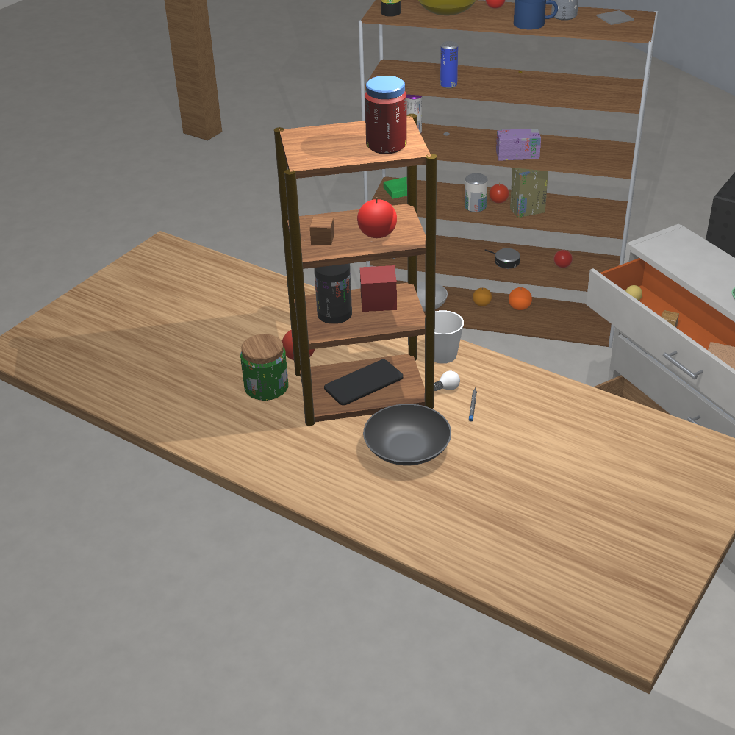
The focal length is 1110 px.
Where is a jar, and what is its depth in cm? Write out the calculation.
Location: (386, 115)
Opposite edges: (385, 75), (386, 153)
Span in the image = √((386 - 385)² + (153 - 75)²) = 78 px
True span ≈ 12.4 cm
Distance from the camera = focal length · true span / span in the image = 1110 · 12.4 / 78 = 176.5 cm
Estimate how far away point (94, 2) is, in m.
6.612
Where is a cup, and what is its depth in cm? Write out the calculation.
Location: (447, 336)
Opposite edges: (448, 362), (449, 311)
Span in the image = √((449 - 448)² + (362 - 311)²) = 51 px
True span ≈ 10.6 cm
Distance from the camera = focal length · true span / span in the image = 1110 · 10.6 / 51 = 230.7 cm
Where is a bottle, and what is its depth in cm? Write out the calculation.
Location: (333, 293)
Opposite edges: (316, 295), (351, 293)
Span in the image = √((351 - 316)² + (295 - 293)²) = 35 px
True span ≈ 6.3 cm
Distance from the camera = focal length · true span / span in the image = 1110 · 6.3 / 35 = 199.8 cm
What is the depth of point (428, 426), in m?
2.084
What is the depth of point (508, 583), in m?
1.794
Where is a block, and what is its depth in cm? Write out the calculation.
Location: (378, 288)
Opposite edges: (361, 289), (396, 287)
Span in the image = √((396 - 361)² + (289 - 287)²) = 35 px
True span ≈ 6.5 cm
Distance from the camera = focal length · true span / span in the image = 1110 · 6.5 / 35 = 206.1 cm
